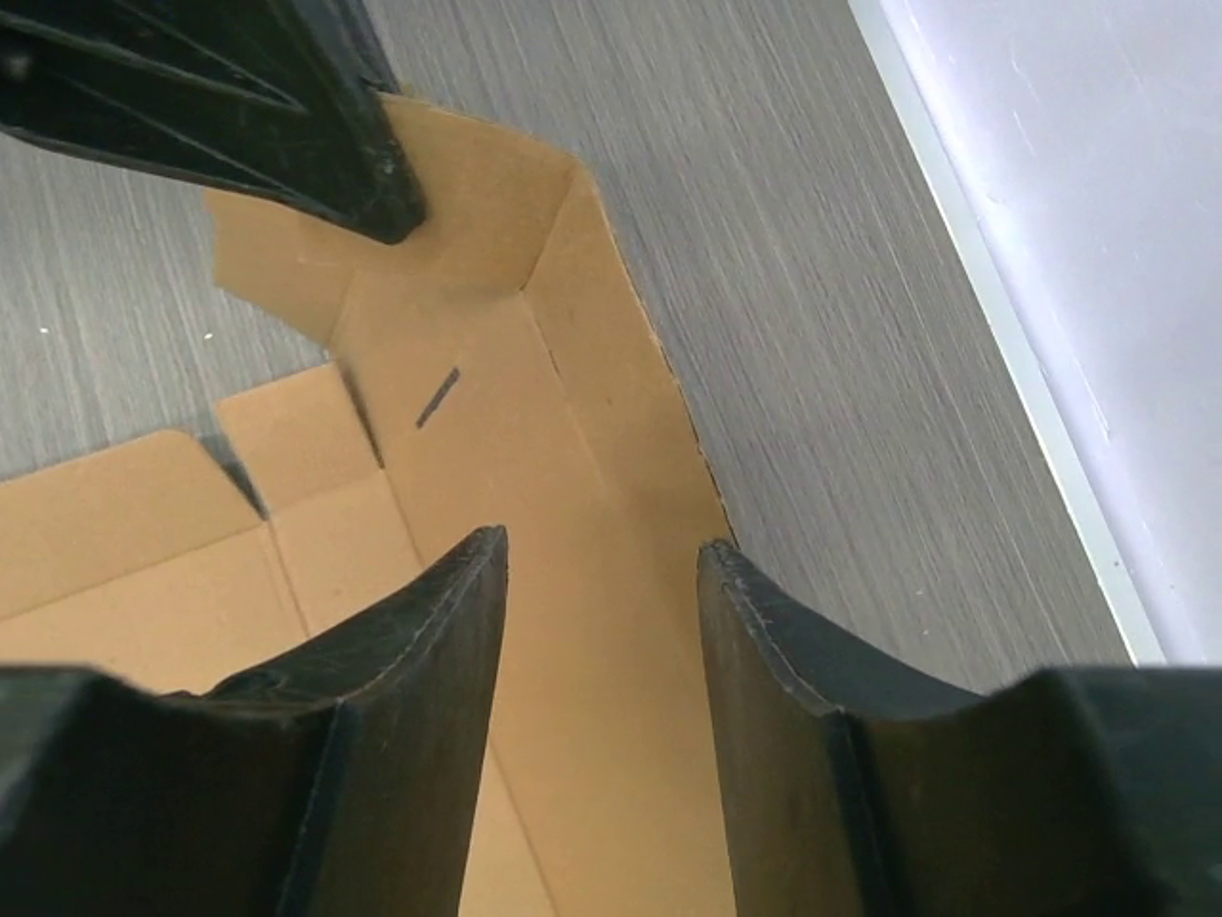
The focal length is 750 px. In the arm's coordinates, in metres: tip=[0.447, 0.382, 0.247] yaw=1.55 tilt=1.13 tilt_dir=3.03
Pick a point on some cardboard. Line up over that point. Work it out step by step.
Cardboard: pixel (499, 386)
Where the gripper would land: (548, 582)
Offset right in the image ≈ -0.019 m
Offset up in the image ≈ 0.057 m
Image right, in the arm's axes = (cos(yaw), sin(yaw)) = (cos(1.55), sin(1.55)) = (0.021, 1.000)
Image up, in the arm's axes = (-sin(yaw), cos(yaw)) = (-1.000, 0.021)
Move = offset right × image right + offset up × image up = -0.019 × (0.021, 1.000) + 0.057 × (-1.000, 0.021) = (-0.057, -0.018) m
New position = tip + move = (0.447, 0.382) + (-0.057, -0.018) = (0.390, 0.364) m
Distance to move = √((-0.057)² + (-0.018)²) = 0.060 m
Lined up before the move (within 0.02 m)? 0.060 ≥ 0.02, so no
